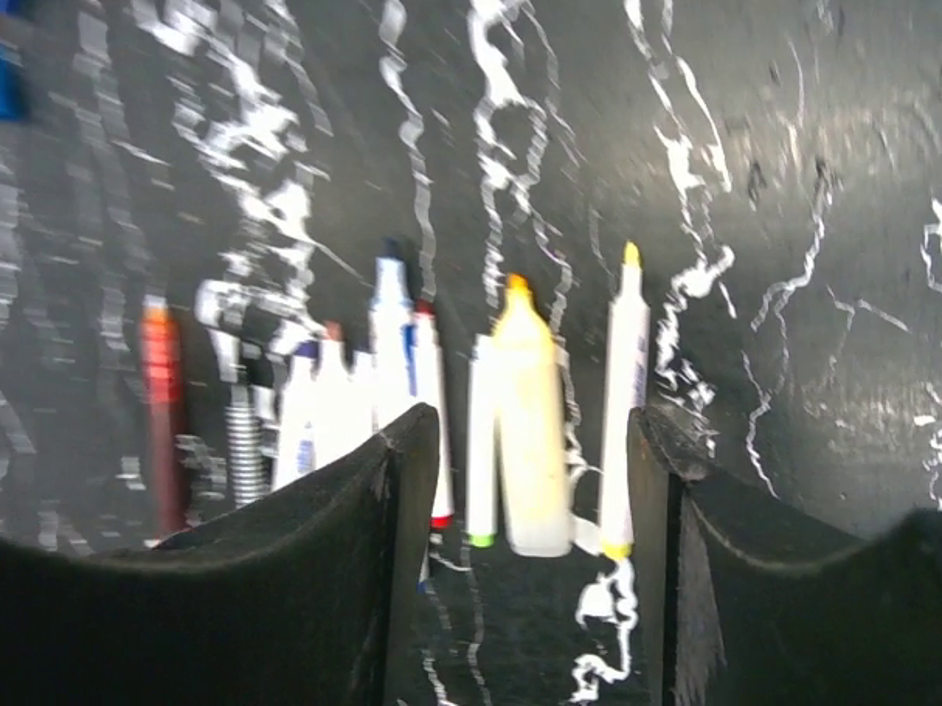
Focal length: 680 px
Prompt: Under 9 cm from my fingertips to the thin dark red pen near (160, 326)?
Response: no

